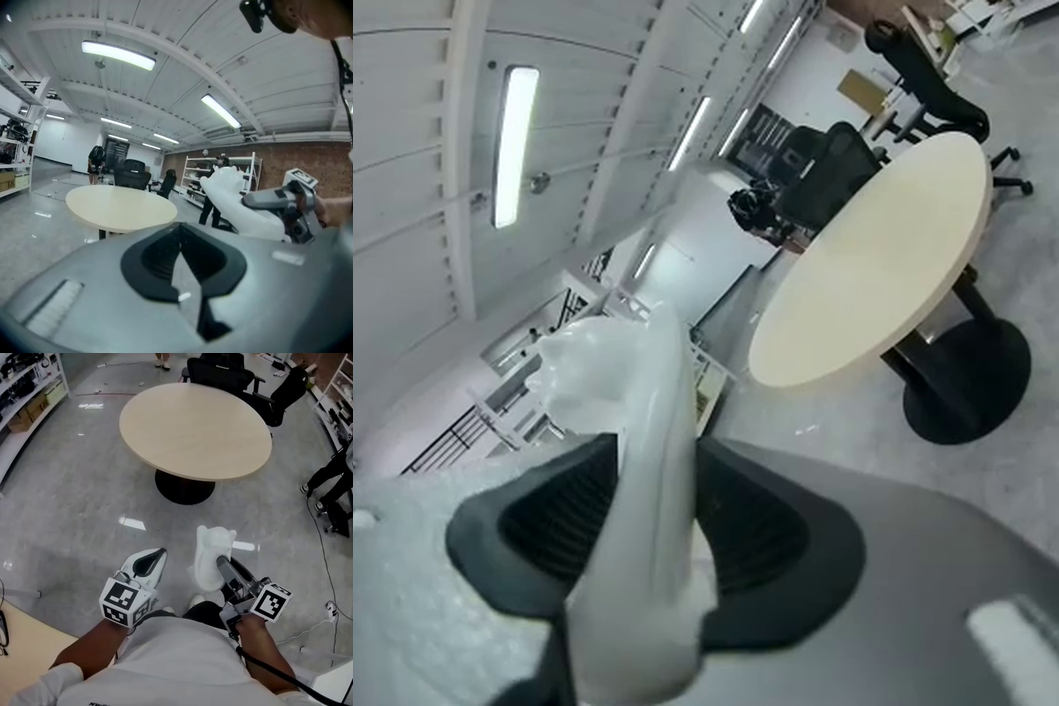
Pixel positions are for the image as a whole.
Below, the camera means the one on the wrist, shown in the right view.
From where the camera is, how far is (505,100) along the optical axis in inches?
31.67

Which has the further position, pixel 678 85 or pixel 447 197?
pixel 678 85

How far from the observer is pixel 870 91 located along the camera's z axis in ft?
13.302

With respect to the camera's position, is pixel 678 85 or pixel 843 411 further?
pixel 678 85

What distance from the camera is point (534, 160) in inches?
63.36

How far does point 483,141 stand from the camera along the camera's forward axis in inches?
43.96

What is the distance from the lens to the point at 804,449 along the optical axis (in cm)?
147.7

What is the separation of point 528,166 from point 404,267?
119.6 centimetres

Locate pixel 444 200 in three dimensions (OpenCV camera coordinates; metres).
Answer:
(-1.582, -0.883, 1.122)

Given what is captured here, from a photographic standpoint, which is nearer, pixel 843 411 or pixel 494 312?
pixel 843 411

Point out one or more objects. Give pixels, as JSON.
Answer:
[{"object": "soap dish", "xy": [635, 467]}]

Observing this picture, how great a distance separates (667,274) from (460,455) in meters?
6.025

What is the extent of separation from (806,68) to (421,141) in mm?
5969

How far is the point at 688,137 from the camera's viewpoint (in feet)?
9.661

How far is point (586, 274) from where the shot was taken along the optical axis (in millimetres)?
3112

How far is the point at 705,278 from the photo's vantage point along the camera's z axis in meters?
4.927

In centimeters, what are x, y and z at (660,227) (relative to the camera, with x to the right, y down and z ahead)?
(-77.1, -218.0, 460.7)

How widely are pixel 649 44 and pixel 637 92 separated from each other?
1.492 ft
